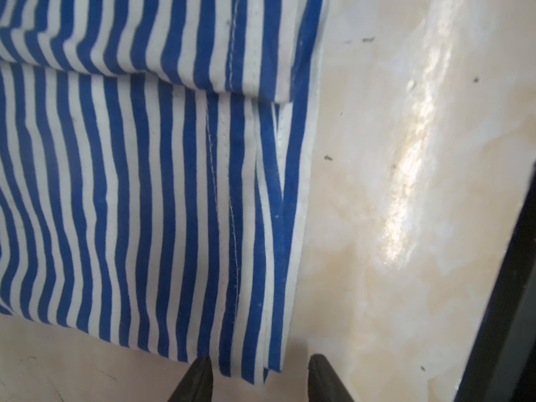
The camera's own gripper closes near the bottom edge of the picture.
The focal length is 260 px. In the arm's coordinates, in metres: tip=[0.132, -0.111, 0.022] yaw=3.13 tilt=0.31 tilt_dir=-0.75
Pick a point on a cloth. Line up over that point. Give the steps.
Cloth: pixel (95, 137)
Going straight down, the gripper lands at: (261, 352)
Gap right in the image ≈ -0.068 m
Gap up in the image ≈ 0.077 m
Image right, in the arm's axes = (cos(yaw), sin(yaw)) = (cos(3.13), sin(3.13)) = (-1.000, 0.012)
Image up, in the arm's axes = (-sin(yaw), cos(yaw)) = (-0.012, -1.000)
Move = gap right × image right + gap up × image up = -0.068 × (-1.000, 0.012) + 0.077 × (-0.012, -1.000) = (0.067, -0.078) m
Goal = tip + move = (0.132, -0.111) + (0.067, -0.078) = (0.199, -0.189) m
Length of the move = √(0.067² + (-0.078)²) = 0.103 m
Lined up to begin with (within 0.02 m)? 0.103 ≥ 0.02, so no
